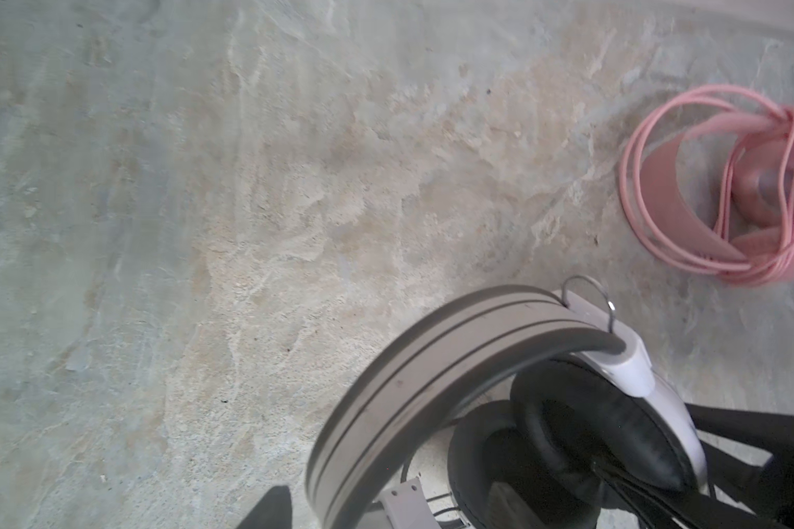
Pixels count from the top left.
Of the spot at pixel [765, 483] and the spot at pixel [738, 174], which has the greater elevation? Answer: The spot at pixel [765, 483]
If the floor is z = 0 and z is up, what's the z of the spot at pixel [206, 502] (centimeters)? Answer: 0.0 cm
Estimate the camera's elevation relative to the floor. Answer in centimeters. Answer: 29.5 cm
